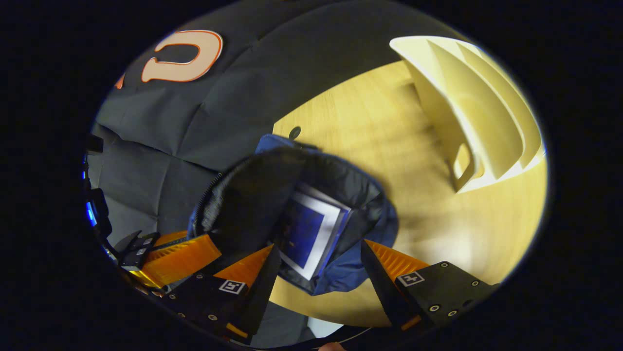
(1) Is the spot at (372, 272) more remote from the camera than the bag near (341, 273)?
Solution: no
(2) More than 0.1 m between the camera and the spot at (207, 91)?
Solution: yes
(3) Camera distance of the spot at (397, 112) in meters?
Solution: 0.273 m, roughly.
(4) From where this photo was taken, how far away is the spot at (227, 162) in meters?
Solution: 0.646 m from the camera.
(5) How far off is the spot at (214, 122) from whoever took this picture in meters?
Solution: The camera is 0.439 m from the spot at (214, 122).
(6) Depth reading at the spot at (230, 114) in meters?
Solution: It's 0.440 m away.
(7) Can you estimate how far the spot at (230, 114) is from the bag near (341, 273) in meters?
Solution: Roughly 0.583 m.
